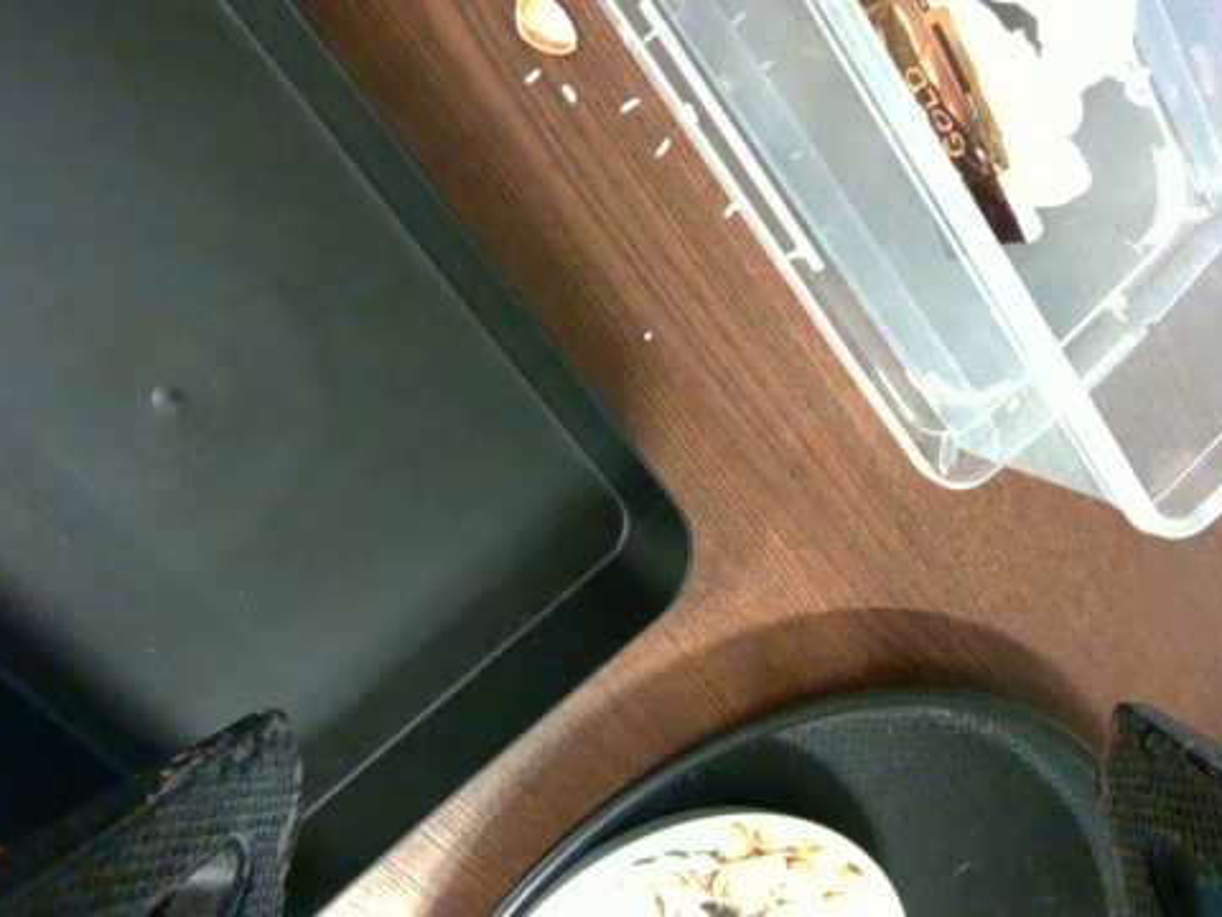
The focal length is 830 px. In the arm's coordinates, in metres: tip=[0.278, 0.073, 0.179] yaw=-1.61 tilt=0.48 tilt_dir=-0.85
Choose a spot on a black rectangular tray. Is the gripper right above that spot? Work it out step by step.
Black rectangular tray: pixel (278, 492)
Where the gripper would land: (501, 489)
Error right in the picture ~ -0.066 m
Error up in the picture ~ 0.002 m
Picture right, in the arm's axes = (cos(yaw), sin(yaw)) = (cos(-1.61), sin(-1.61)) = (-0.039, -0.999)
Picture up, in the arm's axes = (-sin(yaw), cos(yaw)) = (0.999, -0.039)
Move = error right * picture right + error up * picture up = -0.066 * (-0.039, -0.999) + 0.002 * (0.999, -0.039) = (0.005, 0.066) m
Goal = tip + move = (0.278, 0.073) + (0.005, 0.066) = (0.283, 0.139) m
Distance to move = sqrt(0.005**2 + 0.066**2) = 0.066 m
Lined up (within 0.02 m)? 0.066 >= 0.02, so no
